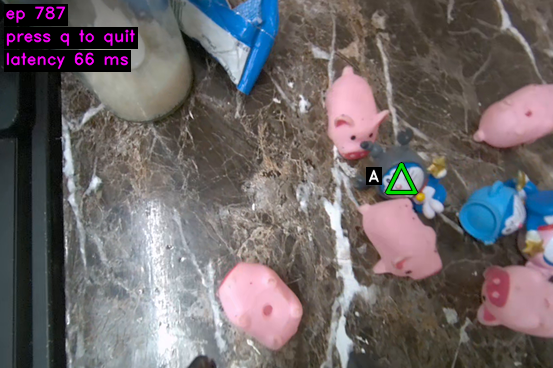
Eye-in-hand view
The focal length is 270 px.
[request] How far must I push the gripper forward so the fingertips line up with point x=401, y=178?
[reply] Around 8.2 cm
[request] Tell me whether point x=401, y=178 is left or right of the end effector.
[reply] Right
